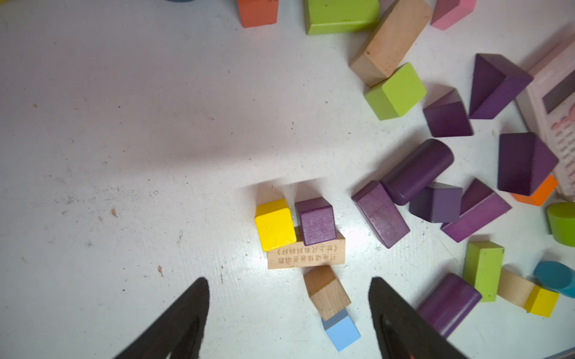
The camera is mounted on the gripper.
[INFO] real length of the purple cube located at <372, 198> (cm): 6.1
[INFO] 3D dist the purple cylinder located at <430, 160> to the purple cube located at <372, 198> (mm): 57
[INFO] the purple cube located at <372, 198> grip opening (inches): 1.1
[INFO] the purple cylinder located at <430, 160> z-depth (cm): 17.5
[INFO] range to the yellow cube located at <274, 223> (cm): 16.3
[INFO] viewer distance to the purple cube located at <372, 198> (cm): 18.6
